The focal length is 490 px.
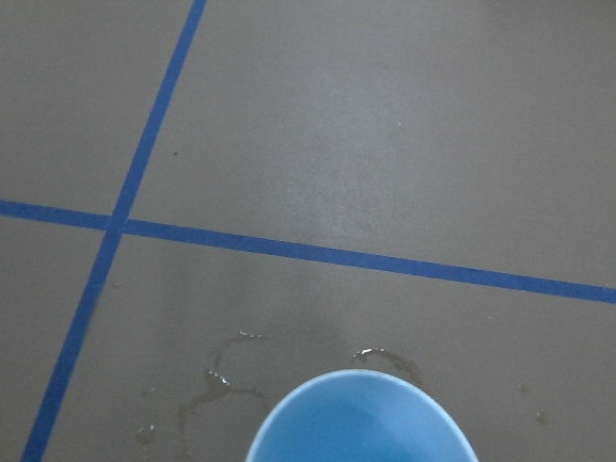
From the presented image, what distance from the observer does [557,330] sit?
0.286 meters

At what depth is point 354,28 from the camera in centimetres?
39.9

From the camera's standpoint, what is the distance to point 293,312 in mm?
280

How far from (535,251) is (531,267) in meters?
0.012

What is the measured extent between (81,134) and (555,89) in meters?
0.351

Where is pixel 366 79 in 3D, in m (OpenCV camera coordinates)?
(0.044, -0.114, 0.372)

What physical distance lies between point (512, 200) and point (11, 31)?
1.256 ft

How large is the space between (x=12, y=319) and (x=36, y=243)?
0.046 metres

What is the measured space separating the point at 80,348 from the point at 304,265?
130 mm

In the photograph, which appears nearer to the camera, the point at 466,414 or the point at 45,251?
the point at 466,414

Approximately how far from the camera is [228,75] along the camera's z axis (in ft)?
1.196

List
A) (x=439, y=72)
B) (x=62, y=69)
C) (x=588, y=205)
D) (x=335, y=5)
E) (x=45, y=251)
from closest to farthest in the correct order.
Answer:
1. (x=45, y=251)
2. (x=588, y=205)
3. (x=62, y=69)
4. (x=439, y=72)
5. (x=335, y=5)

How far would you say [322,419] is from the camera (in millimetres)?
154

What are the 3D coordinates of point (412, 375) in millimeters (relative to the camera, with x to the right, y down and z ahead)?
(57, 79, 267)

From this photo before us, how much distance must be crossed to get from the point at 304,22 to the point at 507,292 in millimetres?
260

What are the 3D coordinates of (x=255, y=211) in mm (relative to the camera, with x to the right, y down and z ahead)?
(-33, -12, 310)

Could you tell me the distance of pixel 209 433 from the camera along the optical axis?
246mm

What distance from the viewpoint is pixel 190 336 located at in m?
0.269

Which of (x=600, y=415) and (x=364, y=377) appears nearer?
(x=364, y=377)

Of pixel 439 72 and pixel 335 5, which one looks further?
pixel 335 5

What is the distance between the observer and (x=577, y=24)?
1.388 feet

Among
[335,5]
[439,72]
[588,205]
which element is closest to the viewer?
[588,205]

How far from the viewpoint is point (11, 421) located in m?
0.242
